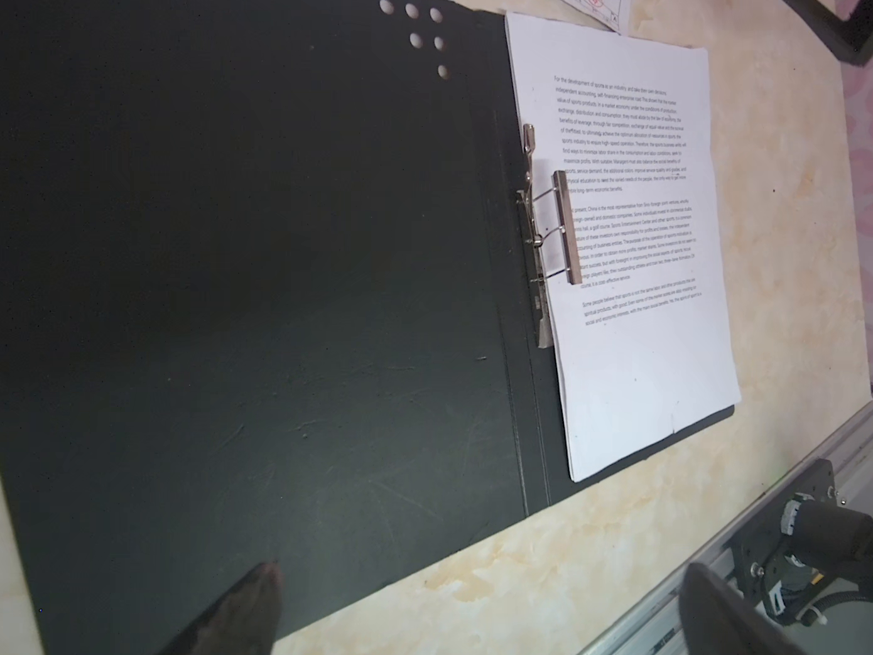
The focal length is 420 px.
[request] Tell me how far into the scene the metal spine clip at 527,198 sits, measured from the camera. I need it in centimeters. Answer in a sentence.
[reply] From the viewpoint of this photo, the metal spine clip at 527,198 is 27.6 centimetres away.
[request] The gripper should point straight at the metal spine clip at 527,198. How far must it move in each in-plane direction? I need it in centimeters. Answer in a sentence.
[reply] The in-plane displacement between the gripper axis and the metal spine clip at 527,198 amounts to 3.5 centimetres right and 4.5 centimetres up.
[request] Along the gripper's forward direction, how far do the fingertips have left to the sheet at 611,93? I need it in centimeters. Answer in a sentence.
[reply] The approach depth from the fingertips to the sheet at 611,93 is about 30.6 centimetres.
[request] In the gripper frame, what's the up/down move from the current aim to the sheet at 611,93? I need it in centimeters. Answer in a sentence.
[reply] On the wrist cam picture, the sheet at 611,93 is away from where the fingers aim, vertically, by 10.5 centimetres up.
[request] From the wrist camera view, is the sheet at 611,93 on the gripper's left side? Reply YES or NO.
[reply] NO
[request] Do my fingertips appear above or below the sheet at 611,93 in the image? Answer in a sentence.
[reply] In the image, the fingertips are below the sheet at 611,93.
